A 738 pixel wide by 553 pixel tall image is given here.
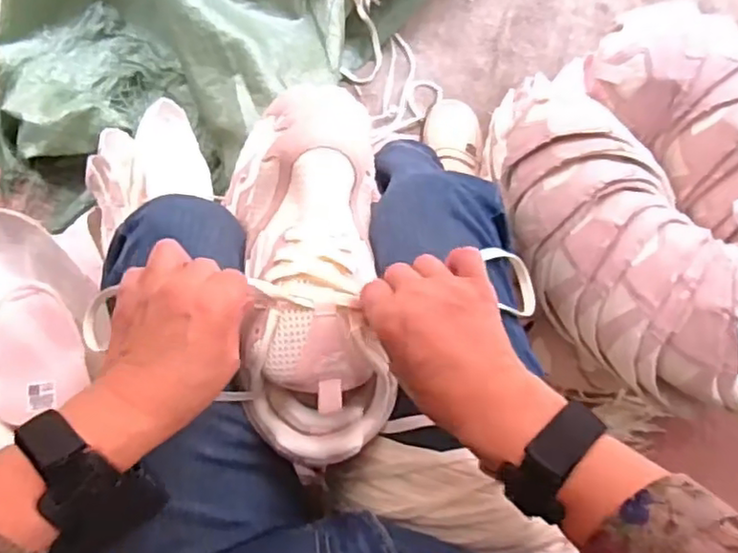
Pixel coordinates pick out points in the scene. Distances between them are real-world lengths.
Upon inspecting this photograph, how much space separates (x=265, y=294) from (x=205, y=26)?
0.515 metres

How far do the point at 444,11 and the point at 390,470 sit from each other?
2.625ft

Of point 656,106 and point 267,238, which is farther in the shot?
point 656,106

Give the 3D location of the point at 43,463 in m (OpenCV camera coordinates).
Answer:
(-0.149, 0.086, 0.281)

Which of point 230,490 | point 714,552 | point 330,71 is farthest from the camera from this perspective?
point 330,71

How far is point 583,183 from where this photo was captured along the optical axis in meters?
0.689

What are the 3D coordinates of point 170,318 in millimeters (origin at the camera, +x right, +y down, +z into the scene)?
(-111, 23, 347)

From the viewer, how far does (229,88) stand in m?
0.817

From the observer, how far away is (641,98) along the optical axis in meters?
0.731

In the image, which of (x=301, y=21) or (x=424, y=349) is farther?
(x=301, y=21)

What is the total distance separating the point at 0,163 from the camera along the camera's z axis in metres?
0.870

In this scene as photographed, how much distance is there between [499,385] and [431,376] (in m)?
0.036

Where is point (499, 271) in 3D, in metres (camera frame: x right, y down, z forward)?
(0.096, -0.004, 0.493)

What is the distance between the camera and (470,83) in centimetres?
98.7

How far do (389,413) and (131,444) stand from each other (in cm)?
20.1

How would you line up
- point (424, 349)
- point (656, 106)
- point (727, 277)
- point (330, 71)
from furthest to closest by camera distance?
point (330, 71)
point (656, 106)
point (727, 277)
point (424, 349)

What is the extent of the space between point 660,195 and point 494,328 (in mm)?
430

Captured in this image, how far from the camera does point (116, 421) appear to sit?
308 mm

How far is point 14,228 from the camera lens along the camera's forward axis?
54.4cm

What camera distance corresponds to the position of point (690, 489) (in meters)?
0.307

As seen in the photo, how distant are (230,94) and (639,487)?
2.222ft

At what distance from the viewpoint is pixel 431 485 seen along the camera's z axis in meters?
0.431

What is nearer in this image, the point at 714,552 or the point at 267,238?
the point at 714,552
